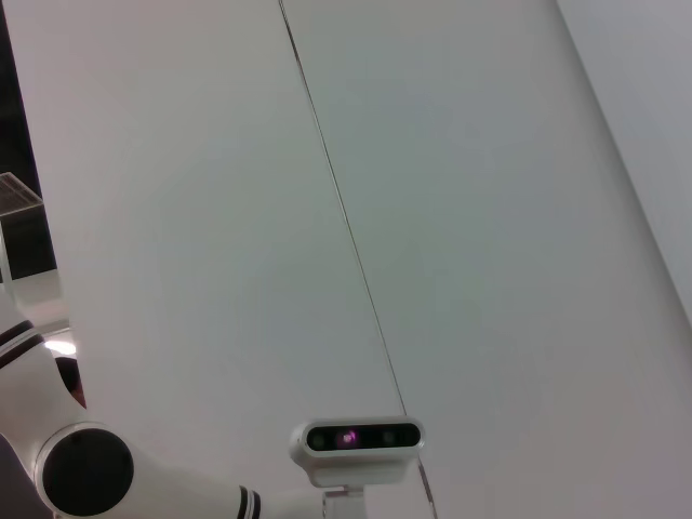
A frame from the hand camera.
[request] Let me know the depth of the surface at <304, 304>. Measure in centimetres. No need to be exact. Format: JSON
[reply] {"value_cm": 83}
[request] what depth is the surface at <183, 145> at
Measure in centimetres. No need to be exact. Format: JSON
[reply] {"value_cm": 87}
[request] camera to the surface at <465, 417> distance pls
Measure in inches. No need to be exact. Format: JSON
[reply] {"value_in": 32}
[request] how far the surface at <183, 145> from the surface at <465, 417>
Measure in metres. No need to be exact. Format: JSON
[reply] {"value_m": 0.51}
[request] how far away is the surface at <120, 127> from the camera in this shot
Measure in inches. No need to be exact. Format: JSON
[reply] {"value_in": 35}
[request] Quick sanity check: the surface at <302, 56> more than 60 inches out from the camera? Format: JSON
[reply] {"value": false}
